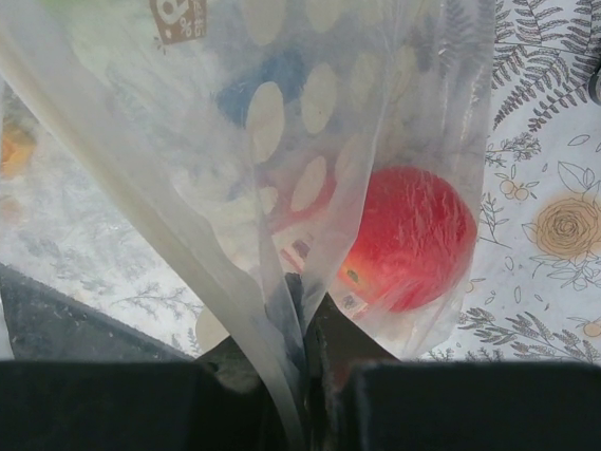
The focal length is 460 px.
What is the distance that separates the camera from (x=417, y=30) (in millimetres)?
286

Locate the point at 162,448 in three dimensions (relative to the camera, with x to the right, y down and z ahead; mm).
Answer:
(-9, 15, 30)

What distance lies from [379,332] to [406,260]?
10.3 centimetres

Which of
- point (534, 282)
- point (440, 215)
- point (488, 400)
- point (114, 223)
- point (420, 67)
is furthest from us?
point (114, 223)

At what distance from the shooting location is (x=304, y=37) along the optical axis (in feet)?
1.004

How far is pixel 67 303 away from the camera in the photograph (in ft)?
1.439

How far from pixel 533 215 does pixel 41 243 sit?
414 mm

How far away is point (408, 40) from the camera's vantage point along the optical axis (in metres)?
0.289

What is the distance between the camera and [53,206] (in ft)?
1.332

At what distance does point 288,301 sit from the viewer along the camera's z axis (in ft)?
0.371

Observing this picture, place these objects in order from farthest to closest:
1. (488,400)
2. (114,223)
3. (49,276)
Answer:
(49,276) > (114,223) > (488,400)

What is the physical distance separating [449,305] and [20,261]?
0.392 metres

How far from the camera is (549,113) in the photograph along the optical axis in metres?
0.281

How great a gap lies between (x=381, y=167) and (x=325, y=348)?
244 millimetres

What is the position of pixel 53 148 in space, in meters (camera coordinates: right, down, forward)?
(-0.209, -0.065, 0.386)

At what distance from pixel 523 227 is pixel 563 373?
30.3 cm

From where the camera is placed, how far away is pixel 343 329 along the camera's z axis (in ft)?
0.311

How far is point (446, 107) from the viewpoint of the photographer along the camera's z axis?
295 millimetres

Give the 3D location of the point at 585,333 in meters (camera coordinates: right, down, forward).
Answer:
(0.200, 0.076, 0.316)

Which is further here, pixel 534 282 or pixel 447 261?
pixel 534 282

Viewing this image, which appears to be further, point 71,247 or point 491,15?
point 71,247

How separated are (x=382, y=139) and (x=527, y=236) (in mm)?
117

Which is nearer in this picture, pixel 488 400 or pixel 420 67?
pixel 488 400
